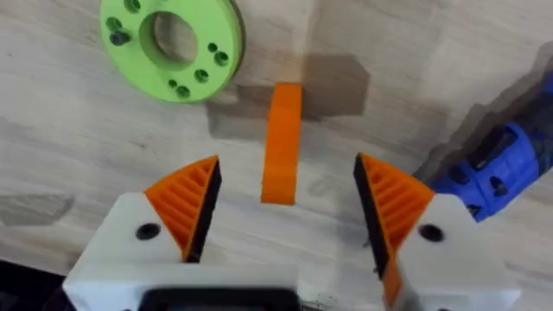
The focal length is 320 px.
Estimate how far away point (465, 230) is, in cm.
11.7
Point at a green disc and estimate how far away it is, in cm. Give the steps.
Location: (179, 82)
Edge pixels: (108, 51), (241, 51)
Apparent size = 241 - 108 = 133 px
Physical size: about 8.8 cm
Depth = focal length * physical size / apparent size = 320 * 8.8 / 133 = 21.2 cm
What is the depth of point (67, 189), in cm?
30.9
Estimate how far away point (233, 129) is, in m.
0.26
